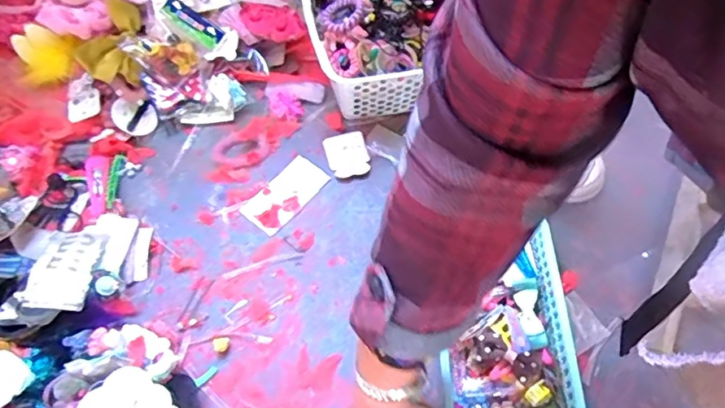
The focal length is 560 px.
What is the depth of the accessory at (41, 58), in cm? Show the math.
Opposite edges: (10, 41), (80, 41)
True size ≈ 8.9 cm
Size in pixels = 80 − 10 = 70 px
Depth = focal length × true size ÷ size in pixels = 560 × 8.9 ÷ 70 = 71.2 cm
